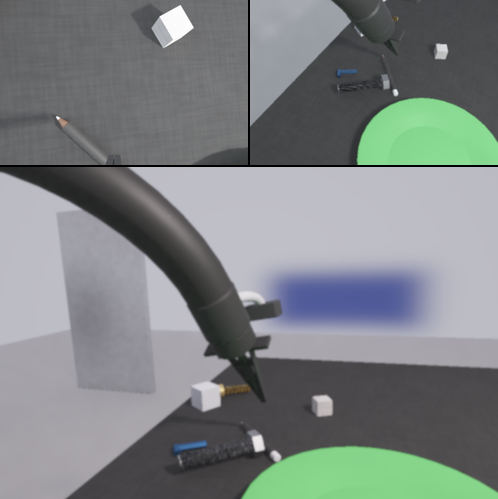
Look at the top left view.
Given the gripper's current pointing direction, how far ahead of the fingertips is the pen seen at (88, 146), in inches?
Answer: 1.4 inches or so.
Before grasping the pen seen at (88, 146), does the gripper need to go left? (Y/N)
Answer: Y
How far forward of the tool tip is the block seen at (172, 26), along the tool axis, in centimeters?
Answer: Something like 9.0 centimeters.
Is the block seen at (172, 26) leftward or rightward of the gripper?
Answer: Right, that's it.
